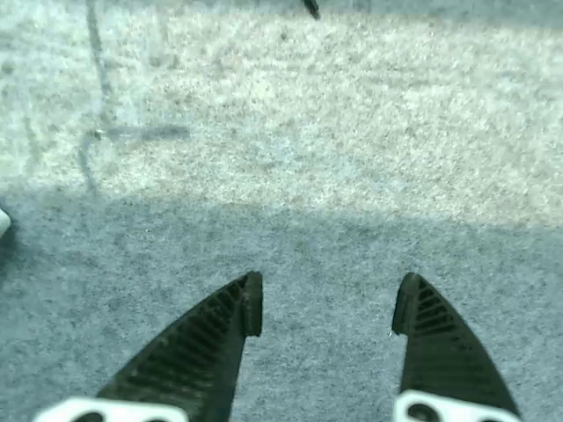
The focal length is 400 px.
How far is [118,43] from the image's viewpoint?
169 mm

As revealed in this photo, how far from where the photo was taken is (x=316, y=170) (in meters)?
0.183

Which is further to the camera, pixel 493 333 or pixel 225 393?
pixel 493 333

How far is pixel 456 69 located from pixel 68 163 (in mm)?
178

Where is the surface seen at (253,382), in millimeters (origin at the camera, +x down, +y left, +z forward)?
(88, 20, 205)

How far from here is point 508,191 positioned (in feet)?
0.614

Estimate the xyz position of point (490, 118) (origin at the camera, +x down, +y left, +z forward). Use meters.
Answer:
(-0.042, -0.090, 0.180)

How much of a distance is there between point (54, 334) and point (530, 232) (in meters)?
0.237

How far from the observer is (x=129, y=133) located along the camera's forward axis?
177 millimetres

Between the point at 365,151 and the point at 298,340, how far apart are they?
0.100 metres

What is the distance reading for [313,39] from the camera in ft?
0.562

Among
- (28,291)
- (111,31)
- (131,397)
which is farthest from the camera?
(28,291)

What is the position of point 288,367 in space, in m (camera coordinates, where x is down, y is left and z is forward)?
(0.080, 0.002, 0.204)

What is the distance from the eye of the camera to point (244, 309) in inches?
4.49

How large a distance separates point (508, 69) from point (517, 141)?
0.105ft

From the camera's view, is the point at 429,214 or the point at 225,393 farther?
the point at 429,214

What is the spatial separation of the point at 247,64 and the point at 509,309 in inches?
6.82

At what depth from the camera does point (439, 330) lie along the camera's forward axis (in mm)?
101

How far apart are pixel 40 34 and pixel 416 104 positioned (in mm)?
165

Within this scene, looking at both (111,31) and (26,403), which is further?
(26,403)

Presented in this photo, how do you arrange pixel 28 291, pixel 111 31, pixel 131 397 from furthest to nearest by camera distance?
1. pixel 28 291
2. pixel 111 31
3. pixel 131 397

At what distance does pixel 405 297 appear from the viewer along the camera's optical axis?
4.57 inches

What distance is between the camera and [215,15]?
0.168 metres
